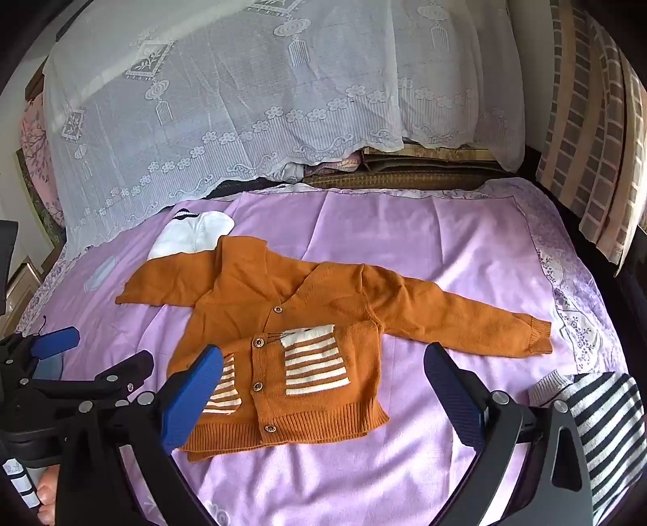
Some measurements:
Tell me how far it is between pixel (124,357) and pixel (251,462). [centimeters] Roughly 30.2 centimetres
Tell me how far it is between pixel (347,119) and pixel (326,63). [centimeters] Roughly 17.1 centimetres
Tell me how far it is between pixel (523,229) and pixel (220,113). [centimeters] Roughly 85.8 centimetres
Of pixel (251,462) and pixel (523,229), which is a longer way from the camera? Pixel (523,229)
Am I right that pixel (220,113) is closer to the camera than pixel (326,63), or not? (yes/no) No
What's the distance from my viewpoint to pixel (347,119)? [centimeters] Roughly 56.0 centimetres
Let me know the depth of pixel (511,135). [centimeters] Roughly 51.1 centimetres
